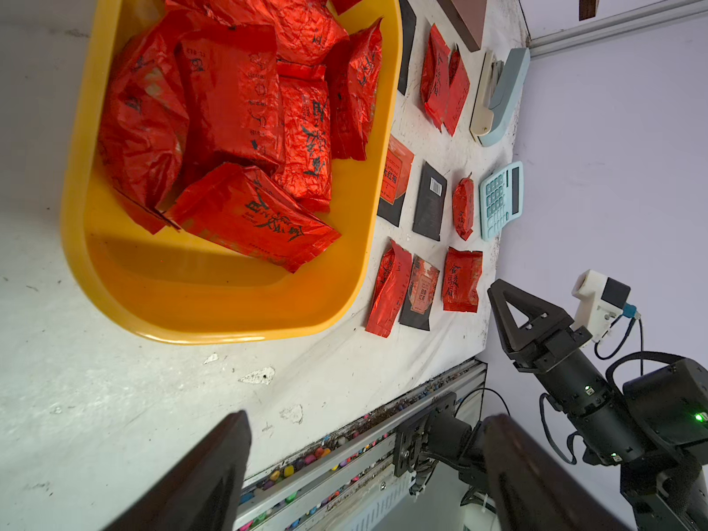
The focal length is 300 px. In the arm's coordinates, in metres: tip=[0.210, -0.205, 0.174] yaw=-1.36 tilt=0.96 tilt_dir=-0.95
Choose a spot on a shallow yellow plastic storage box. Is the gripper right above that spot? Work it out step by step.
Shallow yellow plastic storage box: pixel (176, 288)
Spot straight below the gripper: (176, 326)
Error right in the picture ≈ -0.002 m
Error up in the picture ≈ 0.024 m
Picture right, in the arm's axes = (cos(yaw), sin(yaw)) = (cos(-1.36), sin(-1.36)) = (0.209, -0.978)
Picture up, in the arm's axes = (-sin(yaw), cos(yaw)) = (0.978, 0.209)
Move = error right * picture right + error up * picture up = -0.002 * (0.209, -0.978) + 0.024 * (0.978, 0.209) = (0.023, 0.007) m
Goal = tip + move = (0.210, -0.205) + (0.023, 0.007) = (0.233, -0.198) m
Distance to move = sqrt(0.023^2 + 0.007^2) = 0.024 m
Lined up (within 0.02 m)? 0.024 >= 0.02, so no
